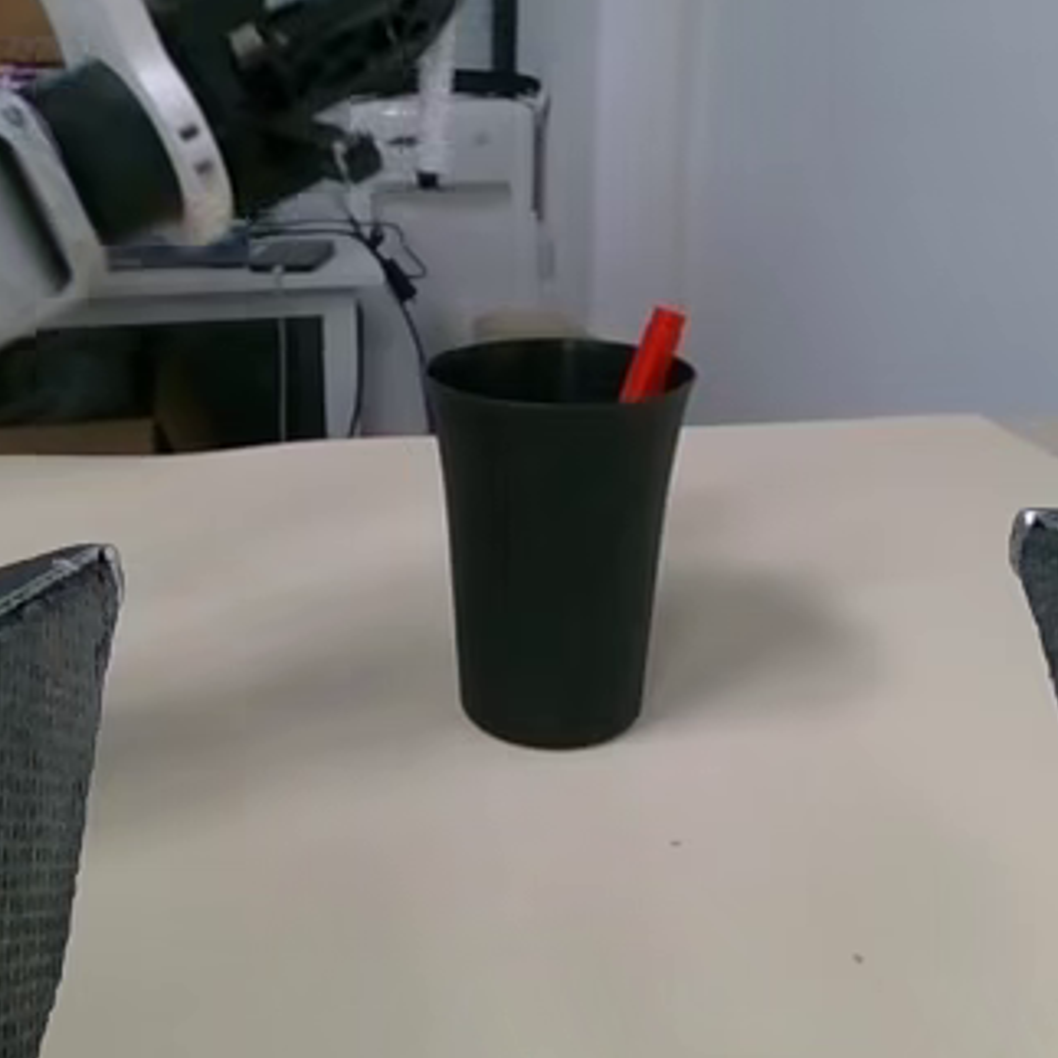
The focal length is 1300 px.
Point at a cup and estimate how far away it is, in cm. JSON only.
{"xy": [545, 574], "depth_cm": 37.4}
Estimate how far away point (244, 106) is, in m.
0.332
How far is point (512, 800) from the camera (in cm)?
37.3
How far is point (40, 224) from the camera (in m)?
0.315
